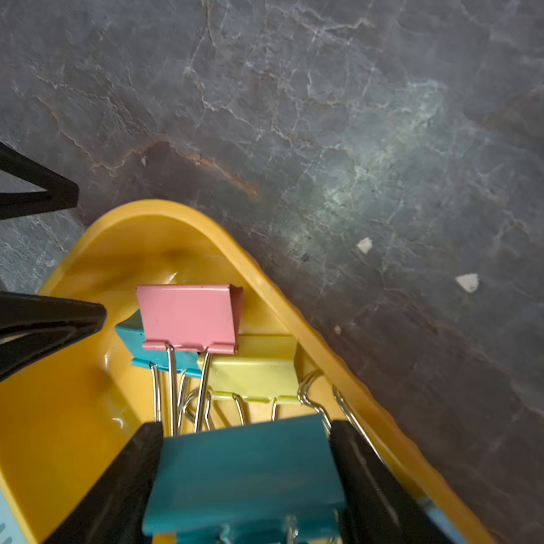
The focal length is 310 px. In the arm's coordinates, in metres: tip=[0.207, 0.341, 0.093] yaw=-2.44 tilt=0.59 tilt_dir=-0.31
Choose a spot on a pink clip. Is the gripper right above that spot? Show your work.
Pink clip: at (191, 316)
Where the gripper would land: (244, 441)
Error right in the picture: about -0.045 m
Error up in the picture: about 0.029 m
Picture right, in the arm's axes = (cos(yaw), sin(yaw)) = (cos(-2.44), sin(-2.44)) = (-0.764, -0.645)
Picture up, in the arm's axes = (-sin(yaw), cos(yaw)) = (0.645, -0.764)
Move = error right * picture right + error up * picture up = -0.045 * (-0.764, -0.645) + 0.029 * (0.645, -0.764) = (0.053, 0.007) m
New position = tip + move = (0.207, 0.341) + (0.053, 0.007) = (0.260, 0.348) m
Distance to move = sqrt(0.053^2 + 0.007^2) = 0.053 m
Lined up (within 0.02 m)? 0.053 >= 0.02, so no
